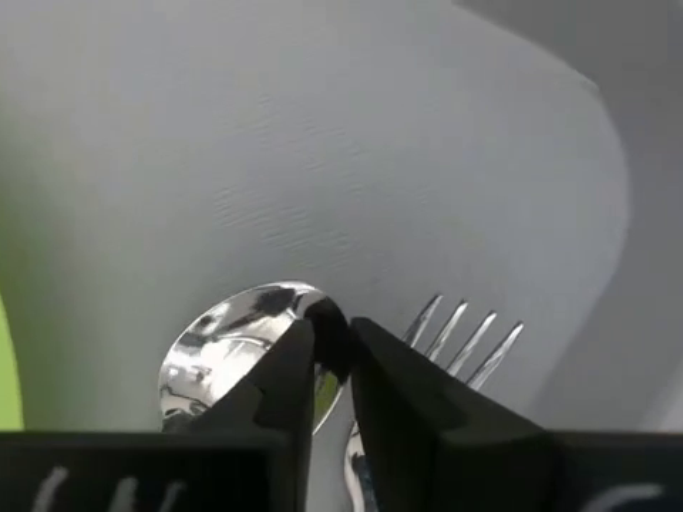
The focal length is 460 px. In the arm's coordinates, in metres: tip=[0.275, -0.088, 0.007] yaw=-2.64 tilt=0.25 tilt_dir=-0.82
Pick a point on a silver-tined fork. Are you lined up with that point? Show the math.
Silver-tined fork: pixel (357, 478)
Going straight down, the gripper lands at: (326, 324)
Offset right in the picture ≈ 0.009 m
Offset up in the picture ≈ -0.045 m
Picture right, in the arm's axes = (cos(yaw), sin(yaw)) = (cos(-2.64), sin(-2.64)) = (-0.877, -0.481)
Picture up, in the arm's axes = (-sin(yaw), cos(yaw)) = (0.481, -0.877)
Move = offset right × picture right + offset up × picture up = 0.009 × (-0.877, -0.481) + (-0.045) × (0.481, -0.877) = (-0.030, 0.035) m
Goal = tip + move = (0.275, -0.088) + (-0.030, 0.035) = (0.245, -0.053) m
Length of the move = √((-0.030)² + 0.035²) = 0.046 m
Lined up (within 0.02 m)? 0.046 ≥ 0.02, so no
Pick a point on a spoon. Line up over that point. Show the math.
Spoon: pixel (234, 333)
Going straight down, the gripper lands at: (326, 324)
Offset right in the picture ≈ -0.025 m
Offset up in the picture ≈ -0.004 m
Picture right, in the arm's axes = (cos(yaw), sin(yaw)) = (cos(-2.64), sin(-2.64)) = (-0.877, -0.481)
Picture up, in the arm's axes = (-sin(yaw), cos(yaw)) = (0.481, -0.877)
Move = offset right × picture right + offset up × picture up = -0.025 × (-0.877, -0.481) + (-0.004) × (0.481, -0.877) = (0.020, 0.016) m
Goal = tip + move = (0.275, -0.088) + (0.020, 0.016) = (0.295, -0.072) m
Length of the move = √(0.020² + 0.016²) = 0.026 m
Lined up before the move (within 0.02 m)? 0.026 ≥ 0.02, so no
